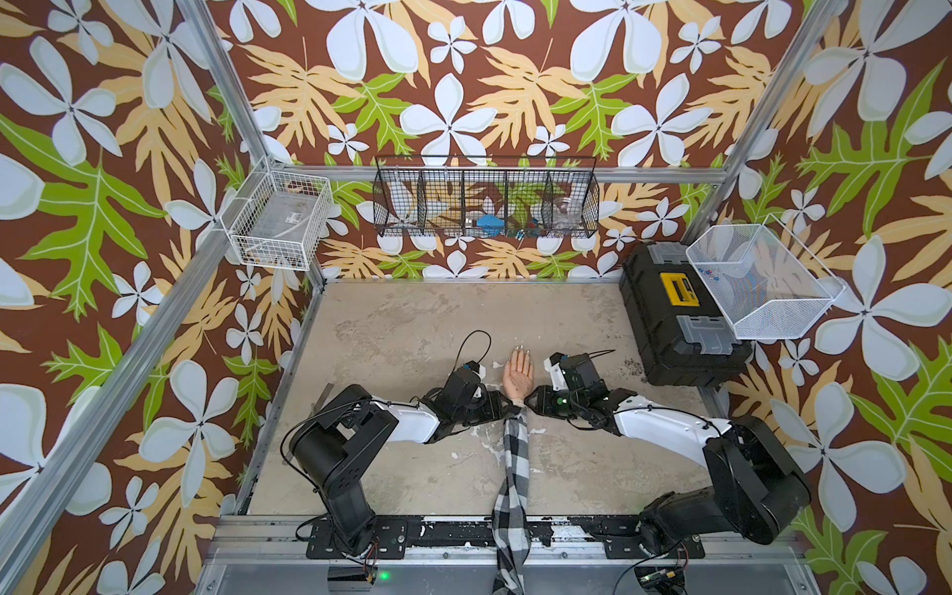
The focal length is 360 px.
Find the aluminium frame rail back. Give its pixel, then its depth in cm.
(350, 173), 93.7 cm
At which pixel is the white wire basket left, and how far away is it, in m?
(277, 219), 0.869 m
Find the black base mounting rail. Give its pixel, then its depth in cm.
(365, 537), 65.8 cm
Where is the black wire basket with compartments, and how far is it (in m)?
(451, 196), 1.002 m
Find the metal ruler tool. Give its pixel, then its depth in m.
(317, 407), 0.950 m
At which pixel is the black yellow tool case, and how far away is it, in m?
(683, 337), 0.869 m
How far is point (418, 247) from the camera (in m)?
1.17
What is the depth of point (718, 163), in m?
0.95
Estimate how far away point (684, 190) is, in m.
1.01
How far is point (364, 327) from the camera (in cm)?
111.0
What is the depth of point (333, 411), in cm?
48.9
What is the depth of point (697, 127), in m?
0.88
